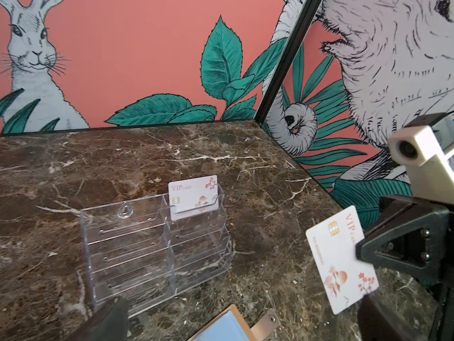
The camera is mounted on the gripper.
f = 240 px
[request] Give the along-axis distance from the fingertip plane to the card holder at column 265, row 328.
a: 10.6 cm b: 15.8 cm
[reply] b
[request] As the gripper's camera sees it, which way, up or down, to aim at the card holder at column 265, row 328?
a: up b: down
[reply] b
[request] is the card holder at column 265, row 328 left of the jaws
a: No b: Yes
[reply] a
